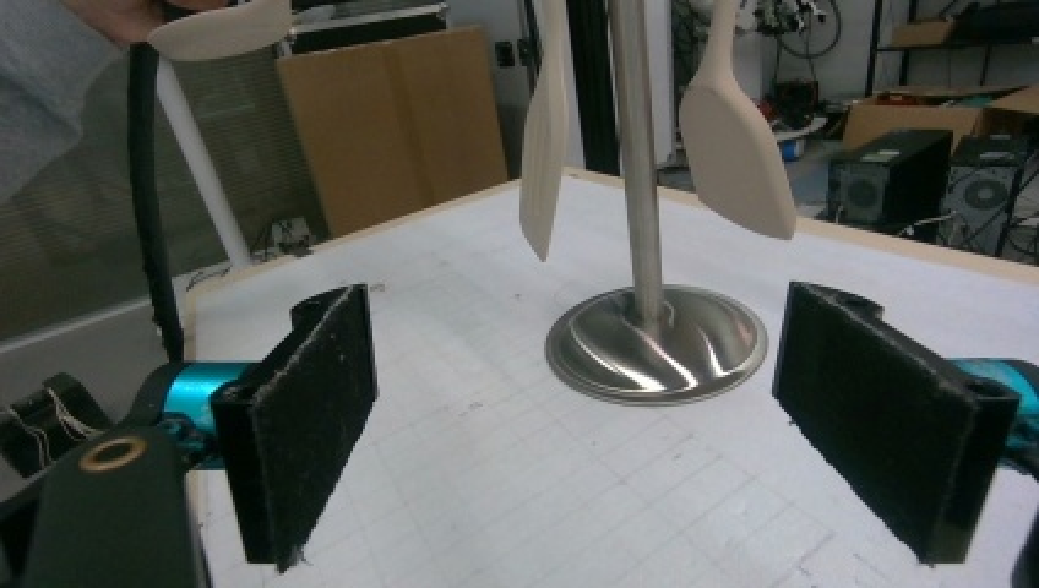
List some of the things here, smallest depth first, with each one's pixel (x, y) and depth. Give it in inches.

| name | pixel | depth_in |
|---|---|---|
| metal utensil stand | [650, 341] | 14.0 |
| black computer tower | [981, 194] | 54.9 |
| black computer tower | [895, 184] | 57.7 |
| cardboard box | [388, 131] | 76.4 |
| cardboard box | [876, 116] | 90.0 |
| cardboard box | [932, 30] | 95.8 |

